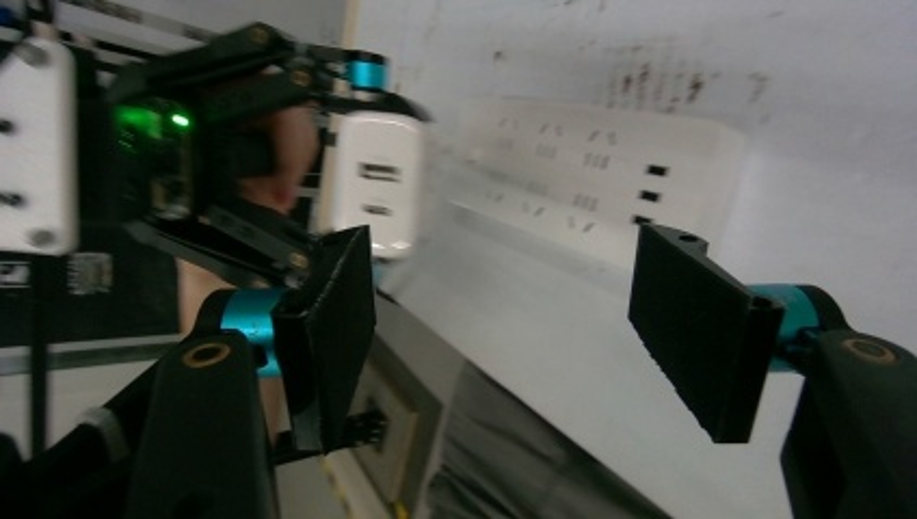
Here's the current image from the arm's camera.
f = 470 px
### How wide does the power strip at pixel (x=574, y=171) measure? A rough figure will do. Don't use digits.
Nine centimetres.

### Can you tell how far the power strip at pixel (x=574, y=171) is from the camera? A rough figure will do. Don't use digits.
Thirty centimetres.

